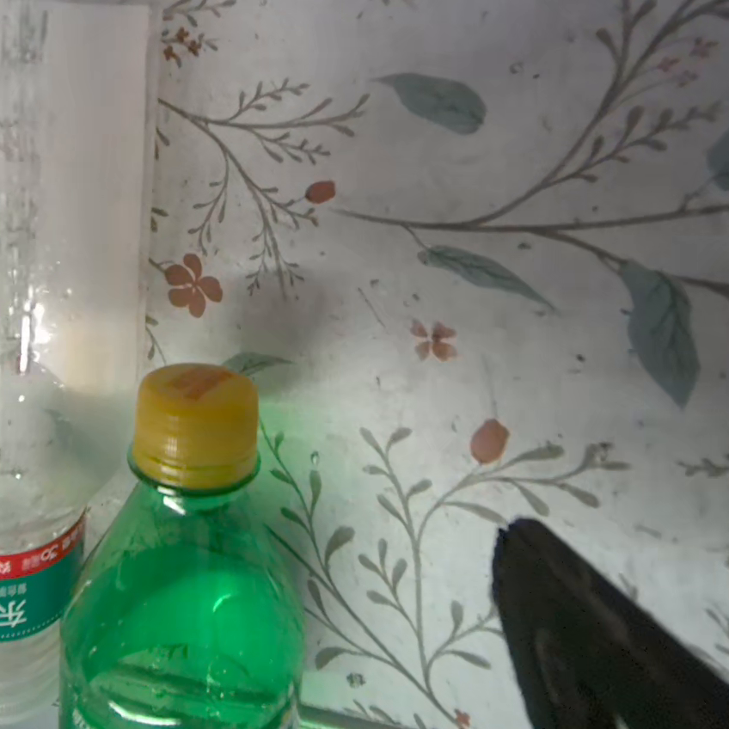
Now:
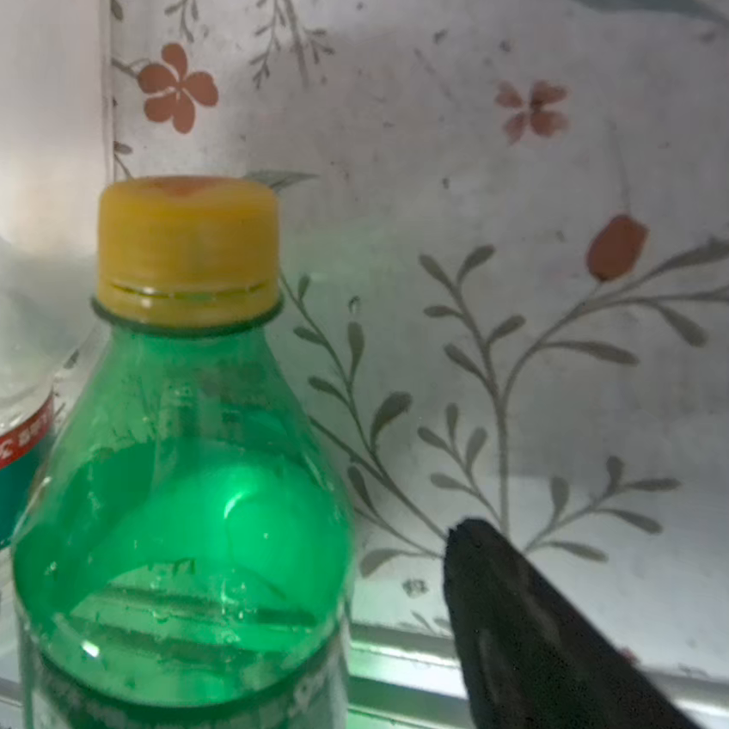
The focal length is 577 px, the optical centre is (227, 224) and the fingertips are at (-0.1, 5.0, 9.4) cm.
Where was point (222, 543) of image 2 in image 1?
[209, 633]
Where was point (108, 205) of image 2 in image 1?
[144, 399]
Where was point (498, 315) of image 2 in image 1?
[413, 477]
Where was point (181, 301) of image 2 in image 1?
[191, 471]
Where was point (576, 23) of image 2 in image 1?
[460, 290]
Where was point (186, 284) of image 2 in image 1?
[195, 460]
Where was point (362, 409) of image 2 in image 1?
[318, 536]
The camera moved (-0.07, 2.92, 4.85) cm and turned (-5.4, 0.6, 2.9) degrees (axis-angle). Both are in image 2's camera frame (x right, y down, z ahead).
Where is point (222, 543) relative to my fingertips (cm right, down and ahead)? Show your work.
Match in image 1: (209, 633)
Lens distortion: small, but non-square pixels can throw off triangulation
Depth ~ 8.4 cm
Right of the camera ~ -0.1 cm
Down from the camera ~ 4.4 cm
Offset = (right, down, depth) - fingertips = (-0.1, 4.4, 8.4) - (-0.1, 5.0, 9.4) = (0.0, -0.6, -1.0) cm
Would the fingertips close on that exact spot? maybe
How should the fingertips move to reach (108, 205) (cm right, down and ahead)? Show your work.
Match in image 1: (144, 399)
Lens distortion: small, but non-square pixels can throw off triangulation
Depth ~ 8.9 cm
Right of the camera = (x - centre x) * depth / focal length = (108 - 227) * 8.9 / 577 = -1.8 cm
Down from the camera = (y - centre y) * depth / focal length = (205 - 224) * 8.9 / 577 = -0.3 cm
Offset = (right, down, depth) - fingertips = (-1.8, -0.3, 8.9) - (-0.1, 5.0, 9.4) = (-1.7, -5.3, -0.5) cm
Would the fingertips close on that exact spot? no
